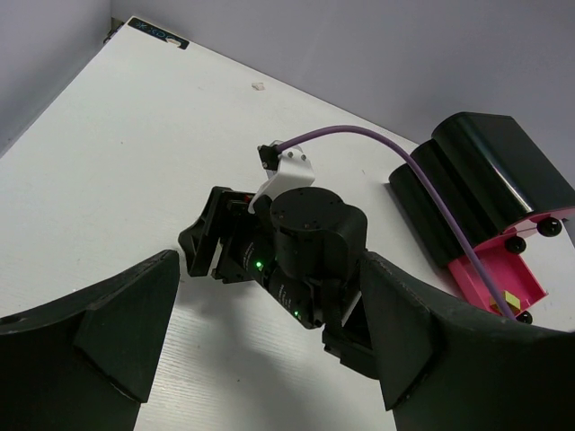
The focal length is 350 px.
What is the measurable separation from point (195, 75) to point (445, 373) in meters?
0.669

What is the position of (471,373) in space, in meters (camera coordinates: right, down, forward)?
(0.034, 0.027, 0.062)

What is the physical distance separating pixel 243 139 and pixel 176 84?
0.155 m

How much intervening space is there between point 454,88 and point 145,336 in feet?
2.505

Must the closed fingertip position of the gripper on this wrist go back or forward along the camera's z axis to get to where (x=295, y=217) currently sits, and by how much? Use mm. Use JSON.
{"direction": "forward", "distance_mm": 107}

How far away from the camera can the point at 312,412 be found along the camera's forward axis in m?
0.399

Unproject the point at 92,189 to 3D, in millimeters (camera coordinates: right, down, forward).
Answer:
(-240, -38, 446)

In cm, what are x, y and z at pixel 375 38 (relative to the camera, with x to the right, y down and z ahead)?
(17.4, -33.3, 64.5)

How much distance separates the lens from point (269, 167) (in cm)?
34.6

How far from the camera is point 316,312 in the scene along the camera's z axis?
288mm

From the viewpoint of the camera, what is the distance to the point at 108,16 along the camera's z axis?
0.664 meters

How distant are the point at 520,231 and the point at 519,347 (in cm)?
59.1

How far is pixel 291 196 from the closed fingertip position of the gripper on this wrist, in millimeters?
131

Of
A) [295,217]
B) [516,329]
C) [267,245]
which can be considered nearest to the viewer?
[516,329]

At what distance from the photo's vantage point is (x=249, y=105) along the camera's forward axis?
65.4 centimetres

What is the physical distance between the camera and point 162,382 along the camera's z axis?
359 millimetres

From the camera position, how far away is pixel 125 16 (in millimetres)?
674

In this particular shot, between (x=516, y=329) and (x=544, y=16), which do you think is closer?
(x=516, y=329)

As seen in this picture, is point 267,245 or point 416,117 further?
point 416,117

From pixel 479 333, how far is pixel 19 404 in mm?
84

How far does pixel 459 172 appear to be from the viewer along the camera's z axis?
0.540 metres

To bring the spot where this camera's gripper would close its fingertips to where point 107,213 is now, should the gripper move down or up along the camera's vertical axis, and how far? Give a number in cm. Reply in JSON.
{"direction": "up", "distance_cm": 2.4}

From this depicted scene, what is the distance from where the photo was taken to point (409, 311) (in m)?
0.091

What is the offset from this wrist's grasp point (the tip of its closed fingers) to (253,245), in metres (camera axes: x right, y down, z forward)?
(-0.020, 0.009, 0.187)

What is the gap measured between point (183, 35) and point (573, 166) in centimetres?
90.7

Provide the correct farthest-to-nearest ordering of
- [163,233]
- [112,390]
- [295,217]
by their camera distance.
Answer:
1. [163,233]
2. [295,217]
3. [112,390]

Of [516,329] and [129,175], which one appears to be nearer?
[516,329]
